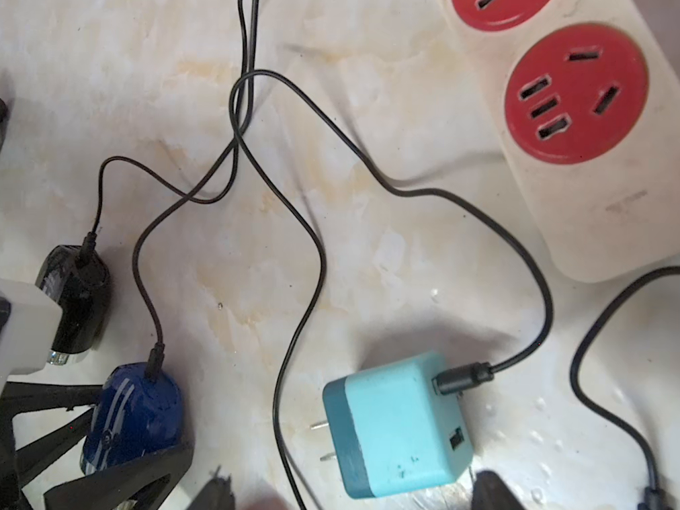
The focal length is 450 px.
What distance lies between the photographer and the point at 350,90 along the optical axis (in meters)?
0.21

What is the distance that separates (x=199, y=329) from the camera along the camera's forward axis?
0.866 ft

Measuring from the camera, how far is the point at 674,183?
0.372ft

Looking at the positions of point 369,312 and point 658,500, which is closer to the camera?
point 658,500

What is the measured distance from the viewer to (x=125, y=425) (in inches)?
9.76

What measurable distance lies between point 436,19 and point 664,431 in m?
0.16

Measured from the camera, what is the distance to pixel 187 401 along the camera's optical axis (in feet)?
0.88

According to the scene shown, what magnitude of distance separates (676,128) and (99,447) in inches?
11.54

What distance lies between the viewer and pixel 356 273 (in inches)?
7.99

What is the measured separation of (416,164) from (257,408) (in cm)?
14.1

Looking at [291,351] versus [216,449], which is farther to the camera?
[216,449]

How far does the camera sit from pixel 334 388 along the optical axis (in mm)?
178

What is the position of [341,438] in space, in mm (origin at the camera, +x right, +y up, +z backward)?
(0, -65, -173)

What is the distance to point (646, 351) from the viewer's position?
140 millimetres

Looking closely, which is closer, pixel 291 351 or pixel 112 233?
pixel 291 351

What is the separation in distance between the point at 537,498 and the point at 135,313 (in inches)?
9.94

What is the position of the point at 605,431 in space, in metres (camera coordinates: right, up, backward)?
(0.086, -0.053, -0.146)

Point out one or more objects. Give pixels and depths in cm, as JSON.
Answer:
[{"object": "cream power strip", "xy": [624, 185], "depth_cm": 12.0}]
